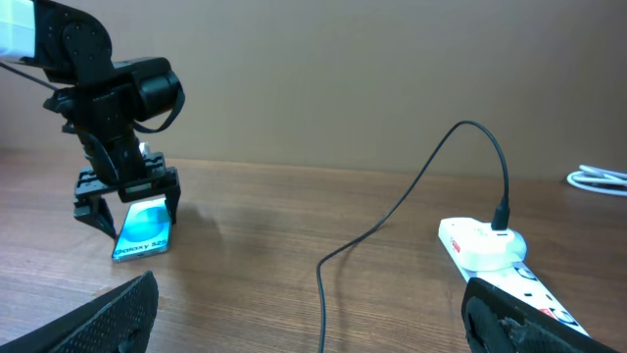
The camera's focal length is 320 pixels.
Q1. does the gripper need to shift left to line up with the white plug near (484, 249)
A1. Nope

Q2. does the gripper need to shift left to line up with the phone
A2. Yep

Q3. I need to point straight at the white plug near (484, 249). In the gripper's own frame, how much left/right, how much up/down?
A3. Right 173 mm, down 127 mm

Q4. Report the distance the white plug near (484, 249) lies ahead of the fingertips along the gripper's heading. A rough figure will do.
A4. 186 mm

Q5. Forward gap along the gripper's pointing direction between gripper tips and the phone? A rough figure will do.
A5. 268 mm

